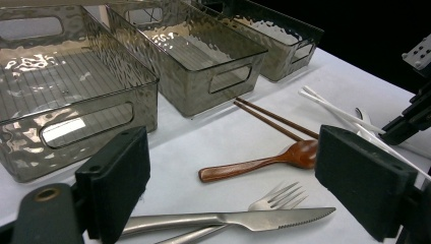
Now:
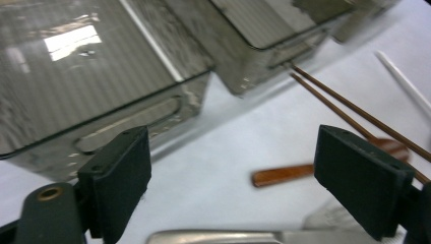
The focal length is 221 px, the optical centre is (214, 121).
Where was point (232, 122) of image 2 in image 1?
[183, 136]
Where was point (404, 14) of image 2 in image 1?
[321, 64]
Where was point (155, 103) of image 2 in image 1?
[110, 104]
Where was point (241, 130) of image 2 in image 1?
[191, 141]
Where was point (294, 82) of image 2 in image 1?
[236, 108]
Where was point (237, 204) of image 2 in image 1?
[186, 197]
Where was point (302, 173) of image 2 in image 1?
[245, 170]
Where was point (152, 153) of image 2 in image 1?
hidden
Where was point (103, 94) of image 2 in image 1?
hidden
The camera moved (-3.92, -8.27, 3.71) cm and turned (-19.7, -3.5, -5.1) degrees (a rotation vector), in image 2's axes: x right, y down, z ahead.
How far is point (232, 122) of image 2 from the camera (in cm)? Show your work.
Same point in image 1: (183, 136)
Lens distortion: small
With the camera's turn undone = (183, 136) rotated by (19.7, 3.5, 5.1) degrees = (198, 56)
Parallax in y = 56 - 122 = -66 px
Pixels from centre = 56 - 121 = -65 px
Depth = (focal length * move down - pixels from centre * move ahead) / parallax = (221 * (-8.27) - (-65) * 3.71) / (-66) = (-1827.67 - (-241.15)) / (-66) = -1586.52 / (-66) = 24.0 cm
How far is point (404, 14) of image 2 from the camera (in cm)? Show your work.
Same point in image 1: (321, 64)
Lens distortion: small
With the camera's turn undone = (321, 64) rotated by (19.7, 3.5, 5.1) degrees = (367, -20)
Parallax in x = 367 - 404 = -37 px
Pixels from centre = 367 - 214 = 153 px
Depth = (focal length * move right - pixels from centre * move ahead) / parallax = (221 * (-3.92) - 153 * 3.71) / (-37) = (-866.32 - 567.63) / (-37) = -1433.95 / (-37) = 38.8 cm
